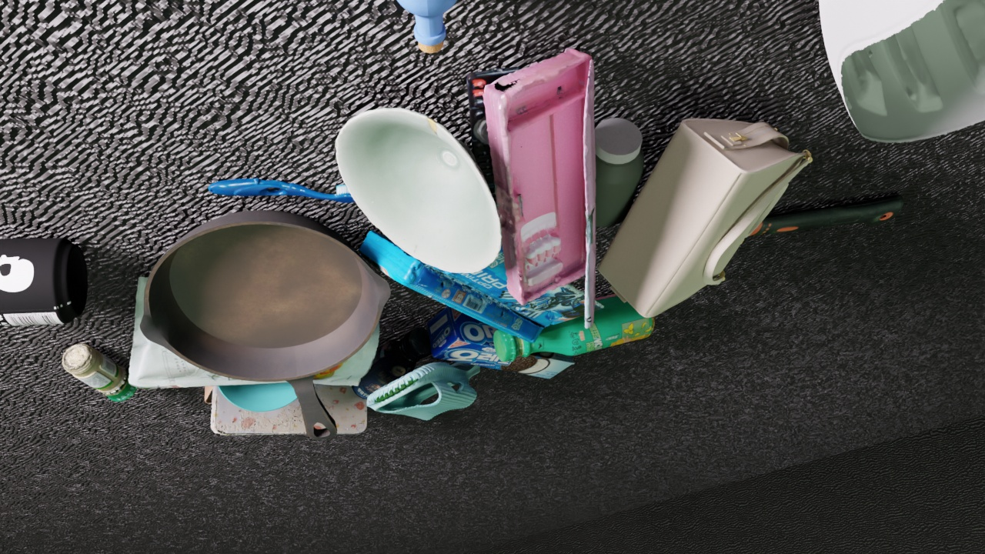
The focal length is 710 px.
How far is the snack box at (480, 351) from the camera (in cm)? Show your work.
Edge pixels: (426, 325), (552, 377)
Physical size ≈ 19.1 cm
Apparent size = √((552 - 426)² + (377 - 325)²) = 136 px
Distance = focal length · physical size / apparent size = 710 · 19.1 / 136 = 99.7 cm
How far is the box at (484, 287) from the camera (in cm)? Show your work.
Edge pixels: (359, 248), (581, 314)
Physical size ≈ 25.4 cm
Apparent size = √((581 - 359)² + (314 - 248)²) = 232 px
Distance = focal length · physical size / apparent size = 710 · 25.4 / 232 = 77.7 cm
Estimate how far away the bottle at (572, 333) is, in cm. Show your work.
Edge pixels: (498, 356), (652, 318)
Physical size ≈ 21.0 cm
Apparent size = √((652 - 498)² + (356 - 318)²) = 159 px
Distance = focal length · physical size / apparent size = 710 · 21.0 / 159 = 93.8 cm
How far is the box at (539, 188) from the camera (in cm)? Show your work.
Edge pixels: (581, 51), (585, 326)
Physical size ≈ 23.3 cm
Apparent size = √((585 - 581)² + (326 - 51)²) = 275 px
Distance = focal length · physical size / apparent size = 710 · 23.3 / 275 = 60.2 cm
